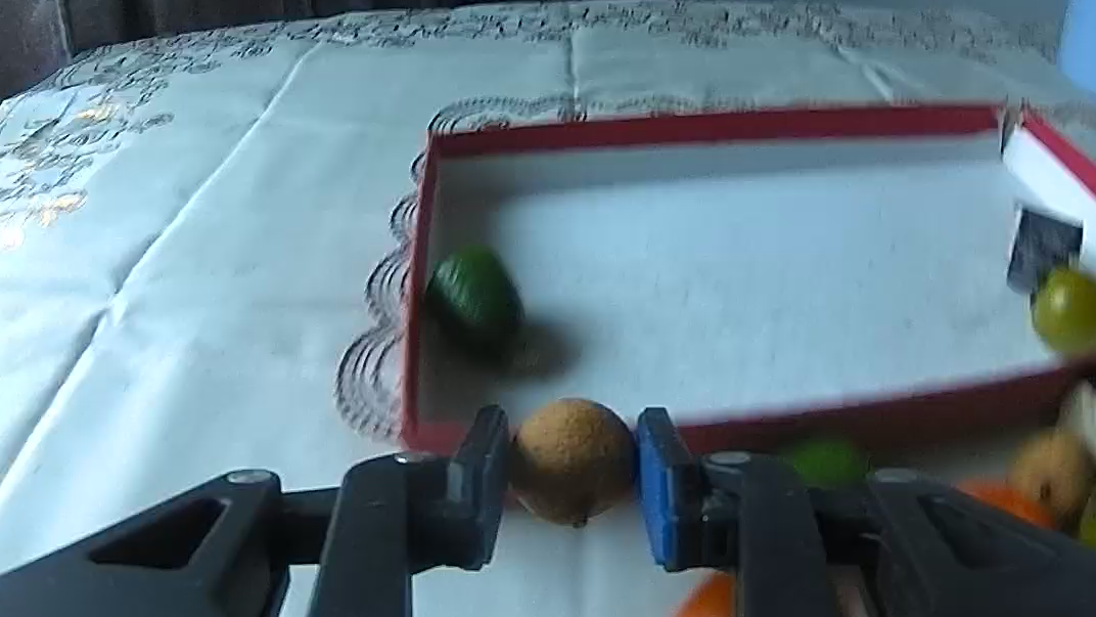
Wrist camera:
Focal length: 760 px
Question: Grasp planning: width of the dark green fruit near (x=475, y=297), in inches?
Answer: Something like 1.1 in.

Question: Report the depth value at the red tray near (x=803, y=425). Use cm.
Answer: Its depth is about 19.4 cm.

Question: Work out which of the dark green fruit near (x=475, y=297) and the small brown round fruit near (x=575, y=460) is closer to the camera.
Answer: The small brown round fruit is nearer.

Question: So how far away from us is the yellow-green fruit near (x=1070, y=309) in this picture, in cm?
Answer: Roughly 23.4 cm from the viewpoint.

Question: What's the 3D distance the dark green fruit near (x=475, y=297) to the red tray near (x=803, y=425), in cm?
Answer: It comes to 11.2 cm.

